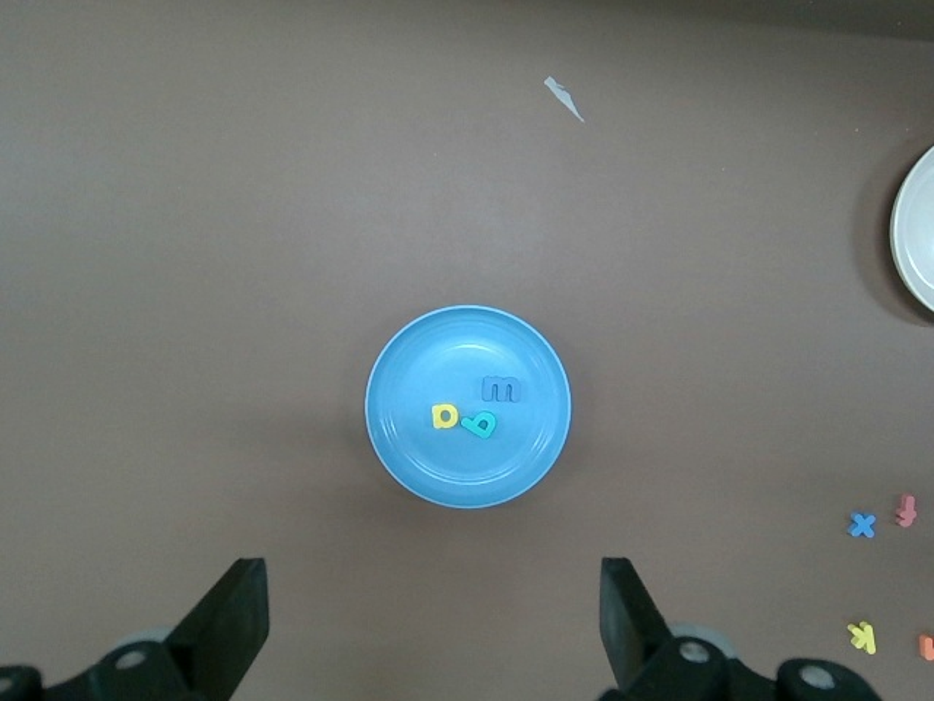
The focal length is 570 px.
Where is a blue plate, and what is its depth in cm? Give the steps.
Pixel: (469, 393)
Endpoints: (396, 334), (540, 478)
Size in the image = √((540 − 396)² + (478 − 334)²) = 204 px
True size ≈ 19.7 cm
Depth = focal length × true size ÷ size in the image = 570 × 19.7 ÷ 204 = 55.0 cm
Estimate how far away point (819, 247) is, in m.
0.566
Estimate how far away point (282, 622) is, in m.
0.581
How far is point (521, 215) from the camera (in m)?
0.555
